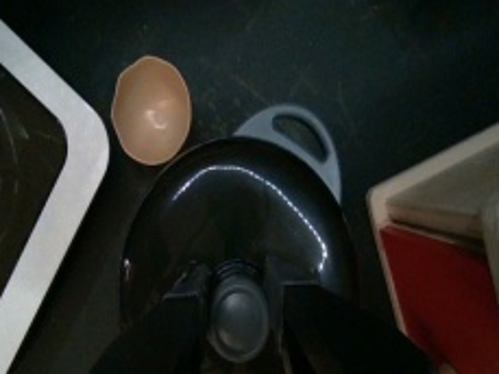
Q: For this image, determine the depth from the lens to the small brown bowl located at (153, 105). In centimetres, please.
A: Looks like 19.8 centimetres.
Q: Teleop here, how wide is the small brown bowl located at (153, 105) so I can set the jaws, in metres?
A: Probably around 0.044 metres.
